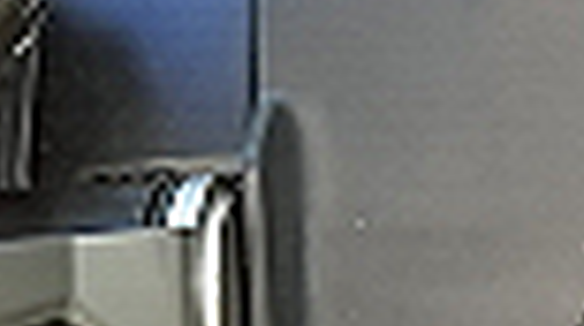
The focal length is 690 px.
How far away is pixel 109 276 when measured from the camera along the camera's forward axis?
0.27 m

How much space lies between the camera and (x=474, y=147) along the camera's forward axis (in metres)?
0.40

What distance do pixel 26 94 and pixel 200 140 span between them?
0.15 meters

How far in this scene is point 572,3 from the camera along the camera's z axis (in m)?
0.40

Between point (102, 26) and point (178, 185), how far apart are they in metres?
0.17

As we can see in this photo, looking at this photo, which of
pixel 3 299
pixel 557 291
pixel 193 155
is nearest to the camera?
pixel 3 299

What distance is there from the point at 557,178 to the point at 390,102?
0.324 ft

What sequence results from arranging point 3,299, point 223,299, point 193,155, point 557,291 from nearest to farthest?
1. point 3,299
2. point 223,299
3. point 557,291
4. point 193,155

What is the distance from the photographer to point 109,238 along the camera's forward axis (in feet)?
0.90

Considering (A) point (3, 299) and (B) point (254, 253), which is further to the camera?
(B) point (254, 253)

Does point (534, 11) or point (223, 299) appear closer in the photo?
point (223, 299)

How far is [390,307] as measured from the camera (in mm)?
393

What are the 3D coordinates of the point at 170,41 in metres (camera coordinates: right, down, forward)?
(-0.080, -0.080, 0.446)

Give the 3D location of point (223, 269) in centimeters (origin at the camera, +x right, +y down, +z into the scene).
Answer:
(-3.4, 5.2, 33.5)

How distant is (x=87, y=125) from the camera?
0.46 m

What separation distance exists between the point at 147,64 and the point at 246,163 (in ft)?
0.33

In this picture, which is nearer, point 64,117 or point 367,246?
point 367,246

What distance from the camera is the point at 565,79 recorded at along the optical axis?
395mm

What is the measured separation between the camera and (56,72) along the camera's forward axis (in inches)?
18.62

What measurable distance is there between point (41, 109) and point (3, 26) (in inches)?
5.13

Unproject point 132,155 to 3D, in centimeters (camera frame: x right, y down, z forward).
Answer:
(-10.6, -0.5, 44.8)

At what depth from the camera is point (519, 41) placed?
1.319 ft

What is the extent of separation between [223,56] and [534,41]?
181 millimetres
